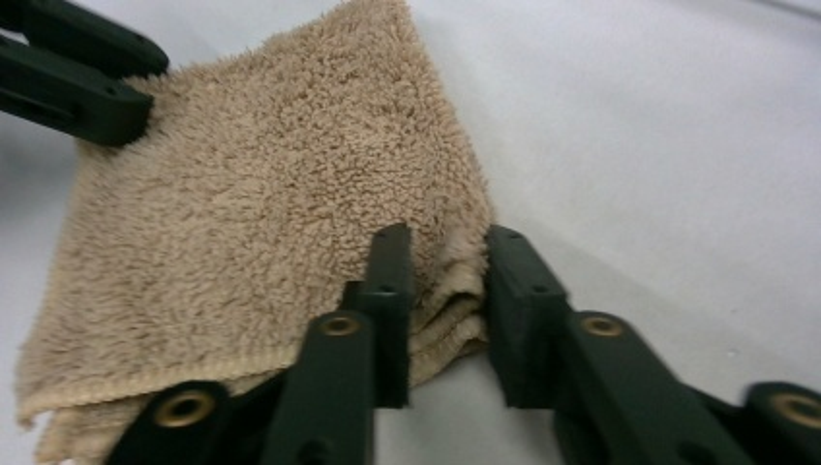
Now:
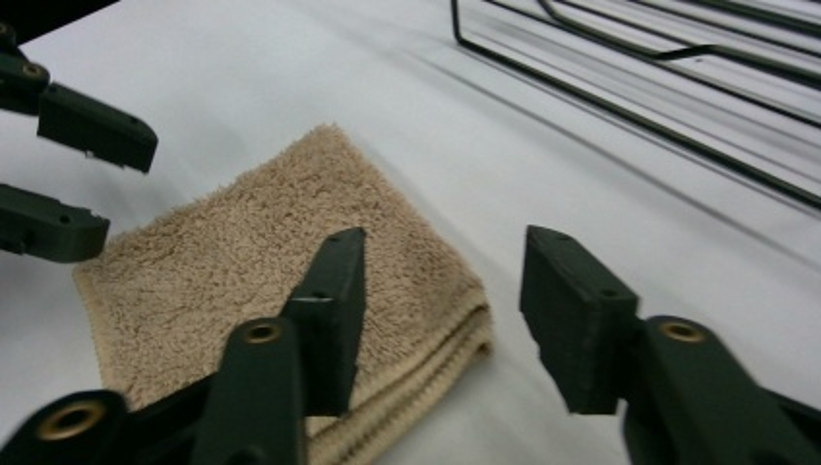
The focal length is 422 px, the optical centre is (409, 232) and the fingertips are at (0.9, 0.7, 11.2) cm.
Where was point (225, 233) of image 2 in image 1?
[232, 103]
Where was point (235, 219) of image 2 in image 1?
[248, 91]
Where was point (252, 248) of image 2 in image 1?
[251, 130]
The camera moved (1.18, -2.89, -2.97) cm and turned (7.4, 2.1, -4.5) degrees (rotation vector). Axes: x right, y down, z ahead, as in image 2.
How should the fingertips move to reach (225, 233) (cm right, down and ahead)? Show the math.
Match in image 1: (232, 103)
Lens distortion: small
Corrected for the turn = (232, 103) rotated by (-7.4, -2.1, 4.5) degrees = (228, 145)
Disparity in y = 145 − 233 = -88 px
Pixels from centre = 145 − 232 = -87 px
Depth = (focal length × move down − pixels from centre × move ahead) / disparity = (422 × (-2.89) − (-87) × (-2.97)) / (-88) = (-1219.58 − 258.39) / (-88) = -1477.97 / (-88) = 16.8 cm
Right of the camera = (x − centre x) × depth / focal length = (225 − 409) × 16.8 / 422 = -7.3 cm
Down from the camera = (y − centre y) × depth / focal length = (233 − 232) × 16.8 / 422 = 0.0 cm
From the fingertips = (right, down, depth) − fingertips = (-7.3, 0.0, 16.8) − (0.9, 0.7, 11.2) = (-8.2, -0.7, 5.6) cm
Between the fingers? no
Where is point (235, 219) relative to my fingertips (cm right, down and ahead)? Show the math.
Match in image 1: (248, 91)
Lens distortion: small
Corrected for the turn = (248, 91) rotated by (-7.4, -2.1, 4.5) degrees = (245, 135)
Disparity in y = 135 − 219 = -84 px
Pixels from centre = 135 − 232 = -97 px
Depth = (focal length × move down − pixels from centre × move ahead) / disparity = (422 × (-2.89) − (-97) × (-2.97)) / (-84) = (-1219.58 − 288.09) / (-84) = -1507.67 / (-84) = 17.9 cm
Right of the camera = (x − centre x) × depth / focal length = (235 − 409) × 17.9 / 422 = -7.4 cm
Down from the camera = (y − centre y) × depth / focal length = (219 − 232) × 17.9 / 422 = -0.6 cm
From the fingertips = (right, down, depth) − fingertips = (-7.4, -0.6, 17.9) − (0.9, 0.7, 11.2) = (-8.3, -1.3, 6.7) cm
Between the fingers? no
